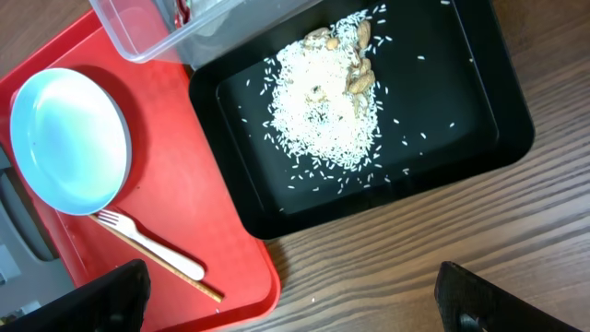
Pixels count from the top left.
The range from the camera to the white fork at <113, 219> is 39.2 centimeters.
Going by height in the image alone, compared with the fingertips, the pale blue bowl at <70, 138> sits higher.
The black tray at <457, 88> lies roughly 25.8 centimeters from the fingertips.
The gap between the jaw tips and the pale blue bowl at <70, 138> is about 41.7 centimeters.
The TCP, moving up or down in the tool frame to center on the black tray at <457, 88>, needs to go 2.2 centimeters up.
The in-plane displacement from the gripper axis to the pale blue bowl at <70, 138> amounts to 29.1 centimeters to the left and 5.8 centimeters down.
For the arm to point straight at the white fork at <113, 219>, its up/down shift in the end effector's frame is 15.7 centimeters down.
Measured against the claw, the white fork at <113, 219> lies left.
